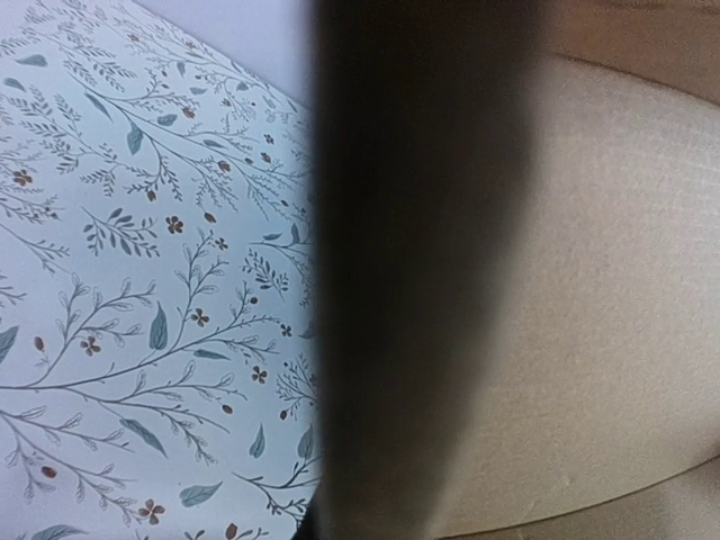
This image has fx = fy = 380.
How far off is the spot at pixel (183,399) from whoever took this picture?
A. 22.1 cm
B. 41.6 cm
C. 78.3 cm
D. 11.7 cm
A

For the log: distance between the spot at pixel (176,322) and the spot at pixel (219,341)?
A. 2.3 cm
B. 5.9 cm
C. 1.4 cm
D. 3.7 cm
D

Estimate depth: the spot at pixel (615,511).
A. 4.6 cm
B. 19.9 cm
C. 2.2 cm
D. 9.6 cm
D

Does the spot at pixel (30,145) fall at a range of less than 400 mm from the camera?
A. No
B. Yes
B

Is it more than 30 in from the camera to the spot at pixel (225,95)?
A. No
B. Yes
A

